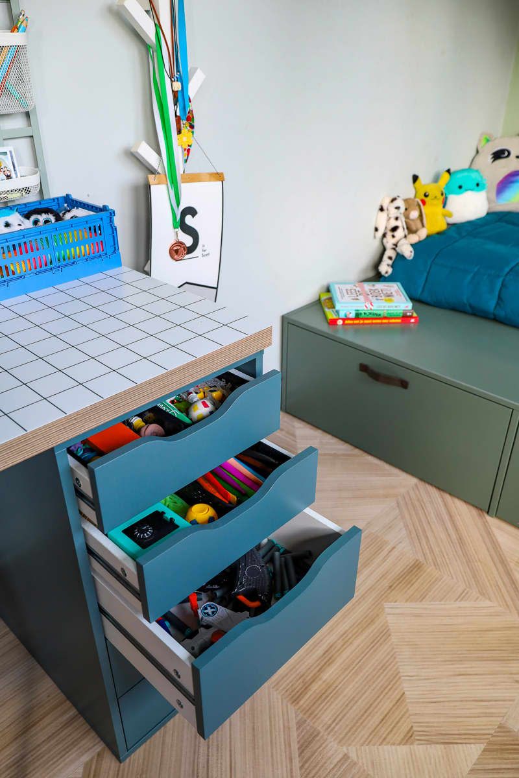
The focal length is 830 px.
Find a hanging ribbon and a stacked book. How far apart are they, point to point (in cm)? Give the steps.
Hanging ribbon: pixel (165, 127), depth: about 175.1 cm
Stacked book: pixel (367, 304), depth: about 229.8 cm
Difference across the image: about 58.9 cm
Depth difference = 229.8 - 175.1 = 54.7 cm
Distance = sqrt(difference across the image^2 + depth difference^2) = sqrt(58.9^2 + 54.7^2) = 80.4 cm
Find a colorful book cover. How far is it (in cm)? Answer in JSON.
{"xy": [362, 319], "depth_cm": 230.4}
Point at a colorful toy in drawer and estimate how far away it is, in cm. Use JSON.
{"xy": [146, 530], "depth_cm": 138.4}
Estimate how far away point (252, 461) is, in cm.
156.2
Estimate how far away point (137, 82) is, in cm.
172.2
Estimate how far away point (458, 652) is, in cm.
178.6
